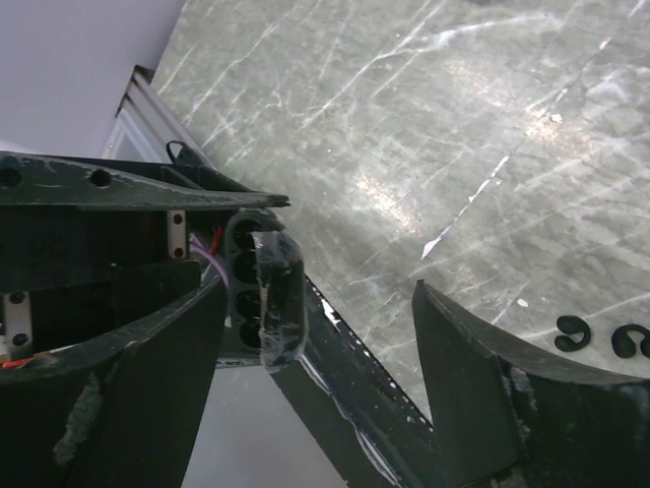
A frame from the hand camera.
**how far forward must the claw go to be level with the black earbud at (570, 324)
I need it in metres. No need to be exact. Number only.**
0.06

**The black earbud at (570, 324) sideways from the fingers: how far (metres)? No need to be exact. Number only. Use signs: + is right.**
0.18

